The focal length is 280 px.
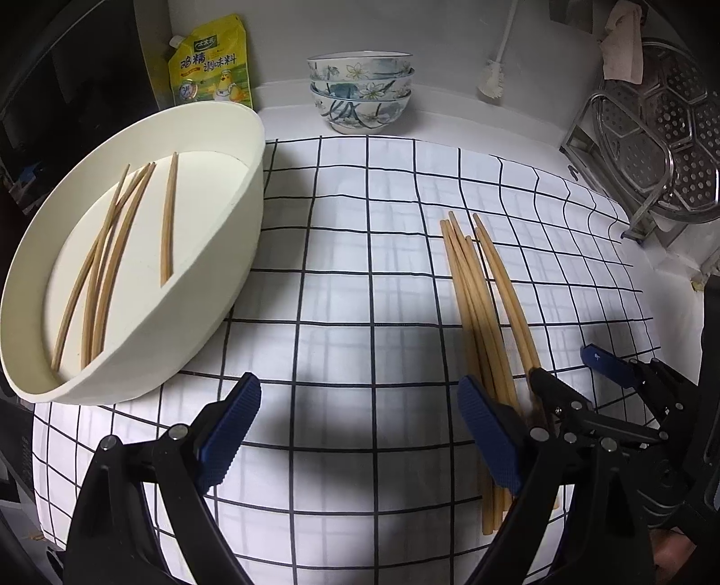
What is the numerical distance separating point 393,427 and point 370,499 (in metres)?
0.046

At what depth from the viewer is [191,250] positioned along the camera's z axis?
16.6 centimetres

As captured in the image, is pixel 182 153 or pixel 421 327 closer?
pixel 421 327

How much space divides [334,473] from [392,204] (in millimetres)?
209

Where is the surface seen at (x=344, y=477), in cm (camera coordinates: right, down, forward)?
(-0.9, 9.7, 13.1)

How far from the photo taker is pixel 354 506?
122 mm

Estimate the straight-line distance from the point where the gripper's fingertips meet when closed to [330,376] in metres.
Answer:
0.034

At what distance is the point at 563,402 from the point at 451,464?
0.246 feet

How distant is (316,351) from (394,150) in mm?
203

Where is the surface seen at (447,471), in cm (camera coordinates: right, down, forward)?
(5.2, 10.0, 13.5)

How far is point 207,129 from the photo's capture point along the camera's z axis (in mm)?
202

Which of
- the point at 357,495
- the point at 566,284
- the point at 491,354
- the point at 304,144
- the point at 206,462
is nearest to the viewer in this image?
the point at 206,462

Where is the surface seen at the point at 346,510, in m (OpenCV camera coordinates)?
(-0.008, 0.116, 0.121)

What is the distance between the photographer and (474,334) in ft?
0.577

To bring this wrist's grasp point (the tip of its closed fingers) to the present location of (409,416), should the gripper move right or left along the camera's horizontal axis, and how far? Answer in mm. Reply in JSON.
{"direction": "right", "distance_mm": 29}

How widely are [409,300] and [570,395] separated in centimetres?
12.3

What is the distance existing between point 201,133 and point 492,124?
1.379ft

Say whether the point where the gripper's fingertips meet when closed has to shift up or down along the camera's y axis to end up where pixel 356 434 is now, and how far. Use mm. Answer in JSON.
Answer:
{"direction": "down", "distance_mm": 40}

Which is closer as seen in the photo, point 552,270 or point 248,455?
point 248,455

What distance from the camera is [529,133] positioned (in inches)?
13.65

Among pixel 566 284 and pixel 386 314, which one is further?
pixel 566 284

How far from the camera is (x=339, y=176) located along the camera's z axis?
234 millimetres

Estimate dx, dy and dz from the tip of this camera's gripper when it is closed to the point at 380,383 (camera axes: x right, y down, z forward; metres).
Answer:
(0.012, 0.013, 0.028)

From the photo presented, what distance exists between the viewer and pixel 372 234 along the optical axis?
0.689 feet

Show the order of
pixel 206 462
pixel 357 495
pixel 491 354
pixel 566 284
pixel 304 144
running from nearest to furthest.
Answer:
pixel 206 462 → pixel 357 495 → pixel 491 354 → pixel 566 284 → pixel 304 144

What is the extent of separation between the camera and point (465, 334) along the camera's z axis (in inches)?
6.92

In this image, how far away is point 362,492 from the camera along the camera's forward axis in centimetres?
12.7
